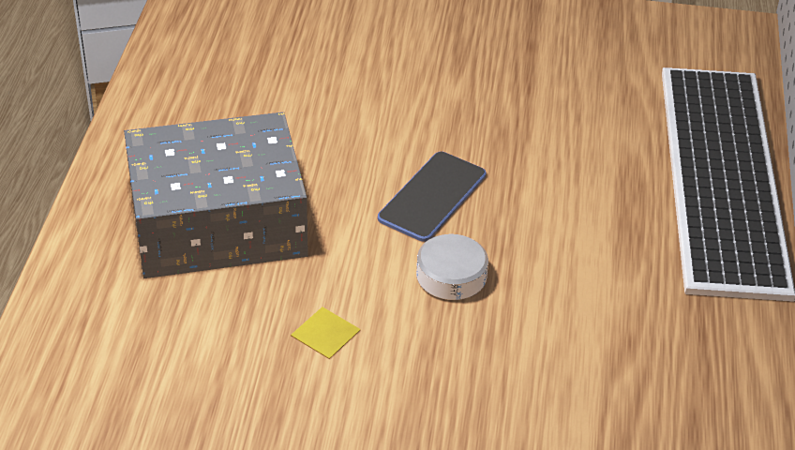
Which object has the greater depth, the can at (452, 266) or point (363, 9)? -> point (363, 9)
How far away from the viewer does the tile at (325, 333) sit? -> 1.71m
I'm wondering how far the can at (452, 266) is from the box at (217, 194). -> 0.29m
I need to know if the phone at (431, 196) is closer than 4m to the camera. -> yes
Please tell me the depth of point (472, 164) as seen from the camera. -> 1.92m
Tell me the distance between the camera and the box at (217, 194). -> 1.73m
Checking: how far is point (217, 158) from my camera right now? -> 1.78m
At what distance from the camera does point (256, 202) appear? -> 1.72m
